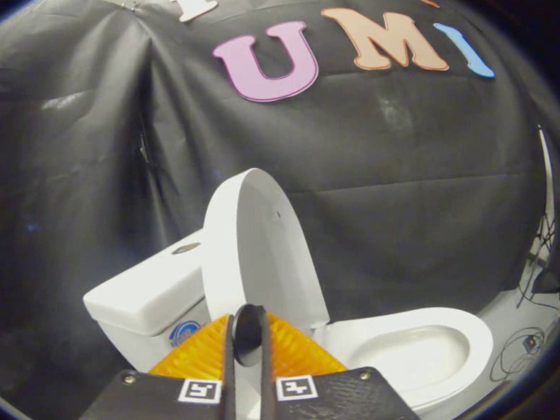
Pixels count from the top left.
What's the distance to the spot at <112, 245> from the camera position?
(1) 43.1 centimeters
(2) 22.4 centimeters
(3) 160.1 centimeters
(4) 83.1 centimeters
(1)

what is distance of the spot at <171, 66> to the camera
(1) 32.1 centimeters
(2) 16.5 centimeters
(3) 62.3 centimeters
(3)

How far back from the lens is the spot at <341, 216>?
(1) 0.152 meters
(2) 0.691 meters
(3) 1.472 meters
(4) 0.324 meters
(2)

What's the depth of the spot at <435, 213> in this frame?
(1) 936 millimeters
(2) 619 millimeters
(2)

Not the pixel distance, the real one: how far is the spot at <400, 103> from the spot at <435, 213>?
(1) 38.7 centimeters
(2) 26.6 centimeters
(1)

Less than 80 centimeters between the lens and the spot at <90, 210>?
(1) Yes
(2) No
(1)

